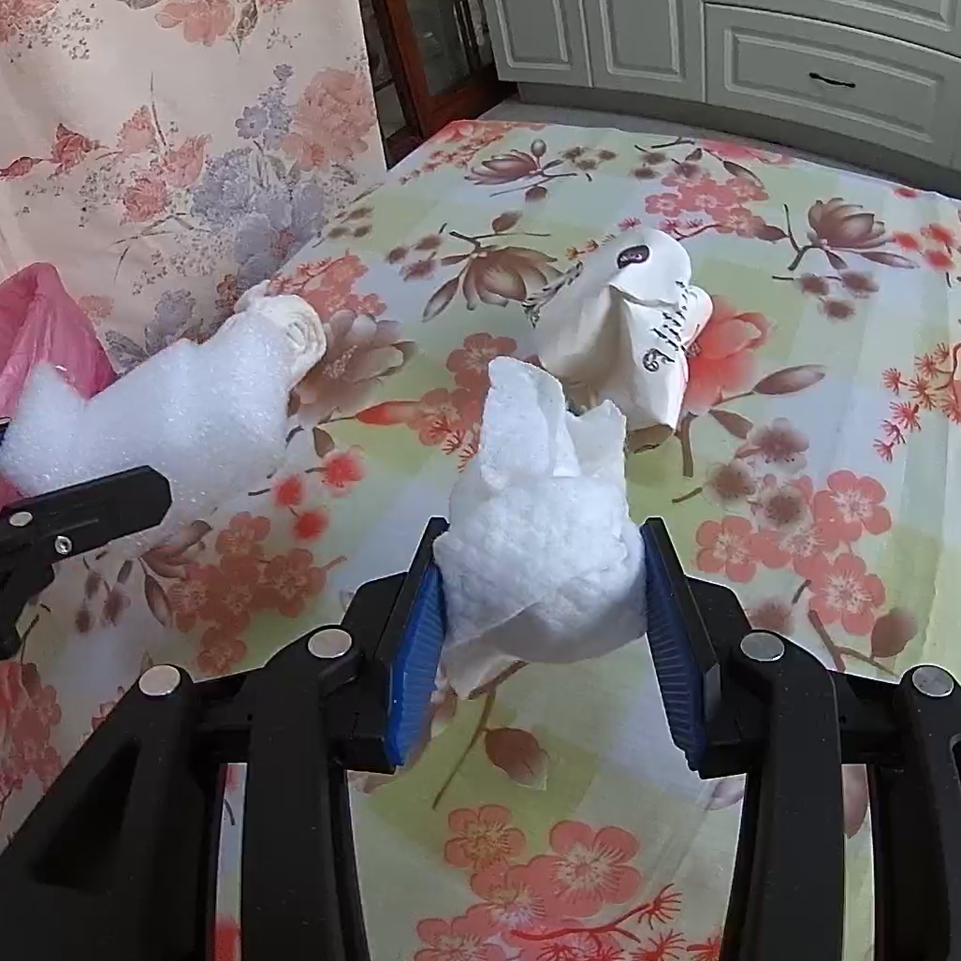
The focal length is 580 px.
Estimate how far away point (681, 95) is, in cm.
151.3
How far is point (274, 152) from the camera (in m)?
0.53
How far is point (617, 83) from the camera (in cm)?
159.7
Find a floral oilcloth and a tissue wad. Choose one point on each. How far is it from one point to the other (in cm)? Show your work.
Floral oilcloth: at (958, 442), depth ~ 18.8 cm
Tissue wad: at (542, 552), depth ~ 9.5 cm
Gap across the image ~ 16.7 cm
Depth gap = 18.8 - 9.5 = 9.3 cm
Total distance = sqrt(gap across the image**2 + depth gap**2) = sqrt(16.7**2 + 9.3**2) = 19.1 cm
